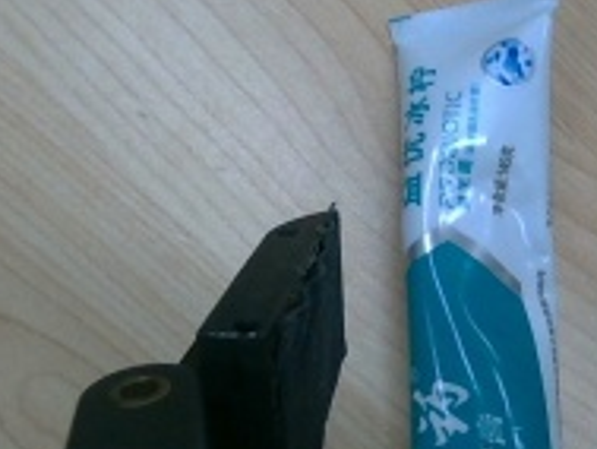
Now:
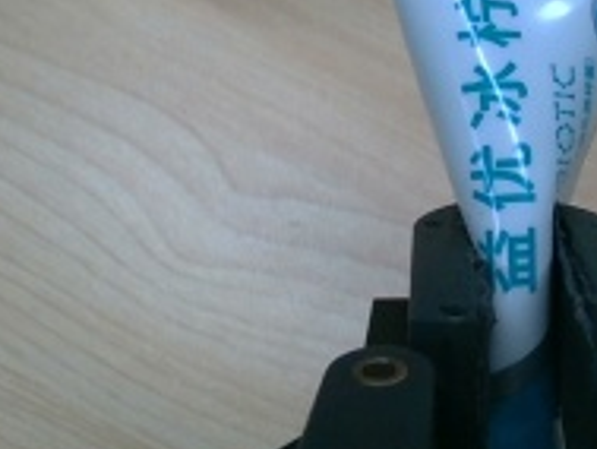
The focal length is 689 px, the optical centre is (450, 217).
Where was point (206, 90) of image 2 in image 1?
out of view
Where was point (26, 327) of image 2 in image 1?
[208, 183]
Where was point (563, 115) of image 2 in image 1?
moved
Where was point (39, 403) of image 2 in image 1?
[208, 272]
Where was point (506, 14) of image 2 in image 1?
moved
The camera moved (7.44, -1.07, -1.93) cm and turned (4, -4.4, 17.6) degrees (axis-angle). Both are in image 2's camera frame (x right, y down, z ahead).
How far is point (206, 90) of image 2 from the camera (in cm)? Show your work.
Same point in image 1: out of view, so can't triangulate
Depth ≈ 21.8 cm
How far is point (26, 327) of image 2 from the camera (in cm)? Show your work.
Same point in image 1: (208, 183)
Lens distortion: small
Corrected for the turn = (208, 183) rotated by (-4, 4.4, -17.6) degrees = (273, 296)
Disparity in x = 273 - 26 = 247 px
Pixels from centre = 273 - 450 = -177 px
Depth = (focal length × move right - pixels from centre × move ahead) / disparity = (689 × 7.44 - (-177) × (-1.93)) / 247 = (5126.16 - 341.61) / 247 = 4784.55 / 247 = 19.4 cm
